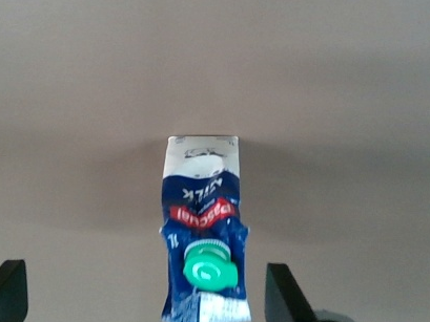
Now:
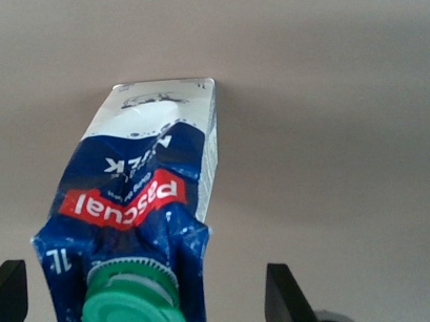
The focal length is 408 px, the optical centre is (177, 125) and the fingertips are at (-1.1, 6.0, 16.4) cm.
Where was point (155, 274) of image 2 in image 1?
[221, 249]
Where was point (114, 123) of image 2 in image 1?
[183, 167]
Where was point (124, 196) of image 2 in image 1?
[198, 211]
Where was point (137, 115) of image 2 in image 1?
[197, 163]
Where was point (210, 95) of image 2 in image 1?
[237, 149]
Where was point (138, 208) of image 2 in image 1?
[208, 217]
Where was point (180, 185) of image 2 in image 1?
[231, 206]
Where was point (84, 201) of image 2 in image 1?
[180, 212]
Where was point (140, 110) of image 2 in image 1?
[198, 160]
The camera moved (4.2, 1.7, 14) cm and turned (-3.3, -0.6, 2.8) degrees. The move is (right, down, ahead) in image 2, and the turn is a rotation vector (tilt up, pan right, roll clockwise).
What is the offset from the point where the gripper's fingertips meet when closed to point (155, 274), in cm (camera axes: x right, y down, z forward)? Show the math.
Same point in image 1: (221, 249)
Lens distortion: small
Without the rotation = (221, 249) rotated by (3.3, 0.6, -2.8) degrees = (230, 222)
Disparity in x = 230 - 155 = 75 px
Pixels from centre = 230 - 177 = 53 px
Depth = (focal length * move right - pixels from centre * move ahead) / disparity = (408 * 4.2 - 53 * 14) / 75 = (1713.6 - 742) / 75 = 971.6 / 75 = 13.0 cm
Right of the camera = (x - centre x) * depth / focal length = (155 - 177) * 13.0 / 408 = -0.7 cm
Down from the camera = (y - centre y) * depth / focal length = (274 - 125) * 13.0 / 408 = 4.7 cm
Offset = (right, down, depth) - fingertips = (-0.7, 4.7, 13.0) - (-1.1, 6.0, 16.4) = (0.4, -1.3, -3.4) cm
Would the fingertips close on that exact spot? maybe
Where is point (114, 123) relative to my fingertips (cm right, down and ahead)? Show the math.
Same point in image 1: (183, 167)
Lens distortion: small
Without the rotation = (183, 167) rotated by (3.3, 0.6, -2.8) degrees = (189, 143)
Disparity in x = 189 - 114 = 75 px
Pixels from centre = 189 - 177 = 12 px
Depth = (focal length * move right - pixels from centre * move ahead) / disparity = (408 * 4.2 - 12 * 14) / 75 = (1713.6 - 168) / 75 = 1545.6 / 75 = 20.6 cm
Right of the camera = (x - centre x) * depth / focal length = (114 - 177) * 20.6 / 408 = -3.2 cm
Down from the camera = (y - centre y) * depth / focal length = (123 - 125) * 20.6 / 408 = -0.1 cm
Offset = (right, down, depth) - fingertips = (-3.2, -0.1, 20.6) - (-1.1, 6.0, 16.4) = (-2.1, -6.1, 4.2) cm
Would the fingertips close on that exact spot? no
